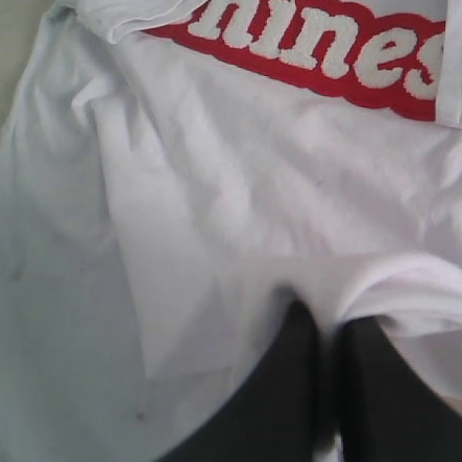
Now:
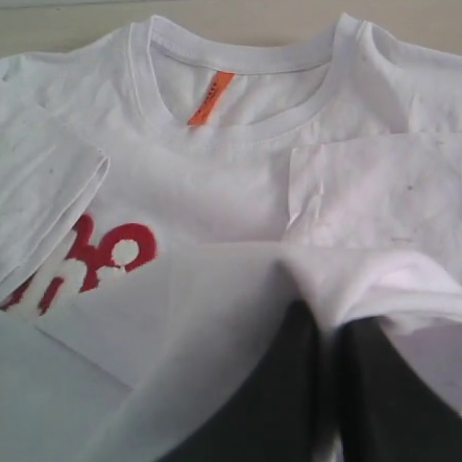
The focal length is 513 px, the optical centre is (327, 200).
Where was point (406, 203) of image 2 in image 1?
out of view
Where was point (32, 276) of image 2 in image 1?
[210, 0]
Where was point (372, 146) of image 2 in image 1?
out of view
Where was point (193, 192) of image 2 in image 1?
out of view
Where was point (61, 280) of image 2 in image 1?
[236, 6]
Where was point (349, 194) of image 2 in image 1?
out of view
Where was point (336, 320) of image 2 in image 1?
moved
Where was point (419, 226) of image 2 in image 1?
out of view
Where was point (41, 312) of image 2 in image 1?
[219, 31]
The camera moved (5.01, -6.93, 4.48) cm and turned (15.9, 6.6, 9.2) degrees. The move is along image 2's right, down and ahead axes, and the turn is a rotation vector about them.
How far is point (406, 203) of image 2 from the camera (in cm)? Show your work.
Match in image 1: out of view, so can't triangulate
Depth by eye ≈ 30.8 cm
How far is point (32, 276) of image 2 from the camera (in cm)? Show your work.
Match in image 1: (210, 0)
Lens distortion: small
Corrected for the turn = (210, 0) rotated by (-15.9, -6.6, -9.2) degrees = (136, 172)
Parallax in x = 136 − 32 = 104 px
Pixels from centre = 136 − 327 = -191 px
Depth = (focal length × move right − pixels from centre × move ahead) / parallax = (513 × 5.01 − (-191) × 4.48) / 104 = (2570.13 − (-855.68)) / 104 = 3425.81 / 104 = 32.9 cm
